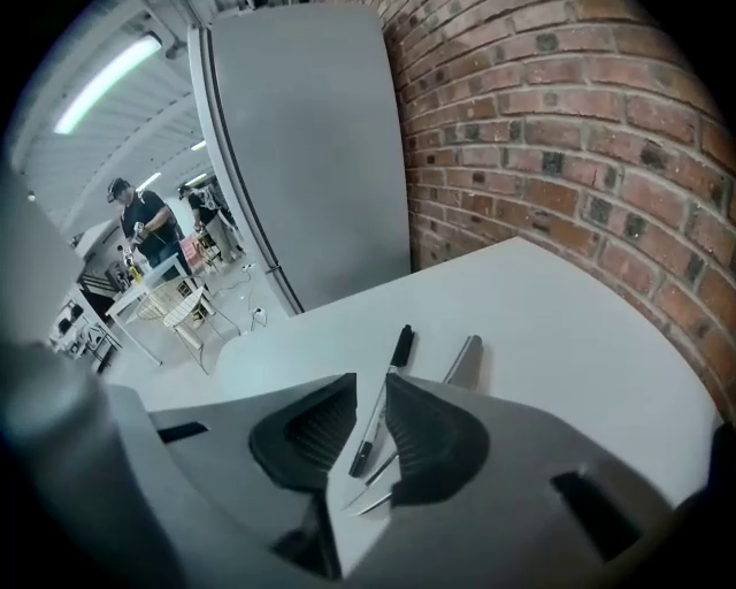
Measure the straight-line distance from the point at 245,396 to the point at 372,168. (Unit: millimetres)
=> 599
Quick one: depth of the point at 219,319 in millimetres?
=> 1466
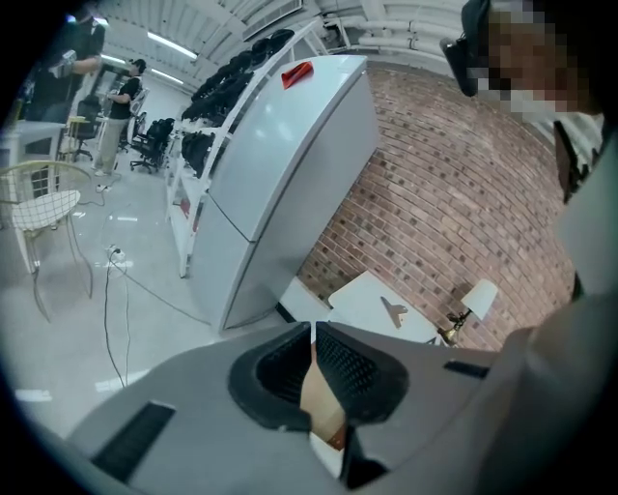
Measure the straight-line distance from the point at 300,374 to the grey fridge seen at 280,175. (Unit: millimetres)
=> 488
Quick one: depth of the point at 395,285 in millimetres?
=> 793
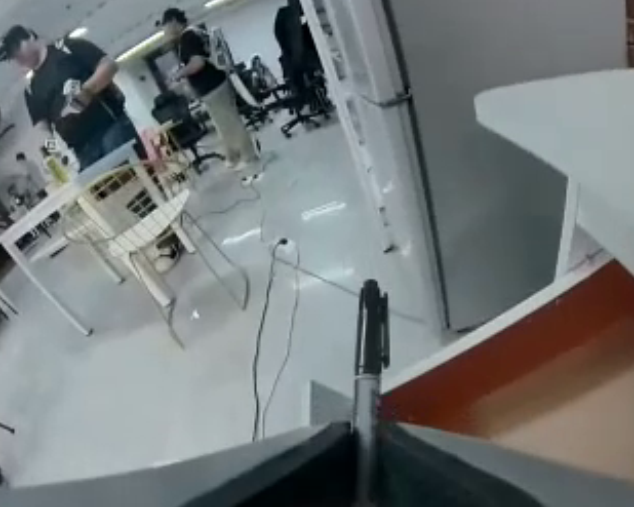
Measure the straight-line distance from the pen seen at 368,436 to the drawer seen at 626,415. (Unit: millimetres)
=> 255
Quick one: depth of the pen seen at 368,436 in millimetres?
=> 98
